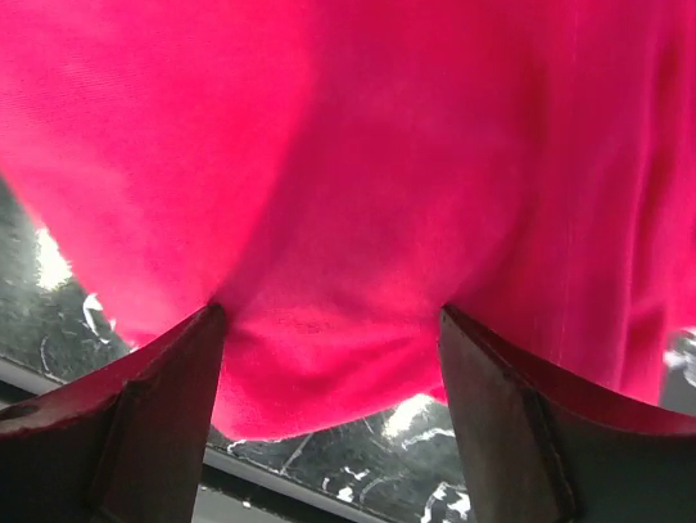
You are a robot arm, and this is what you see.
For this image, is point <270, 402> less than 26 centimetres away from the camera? Yes.
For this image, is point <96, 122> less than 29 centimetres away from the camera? Yes.
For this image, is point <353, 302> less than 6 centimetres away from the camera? No.
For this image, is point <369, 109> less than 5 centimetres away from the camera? No.
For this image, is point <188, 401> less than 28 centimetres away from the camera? Yes.
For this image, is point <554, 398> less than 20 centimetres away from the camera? Yes.
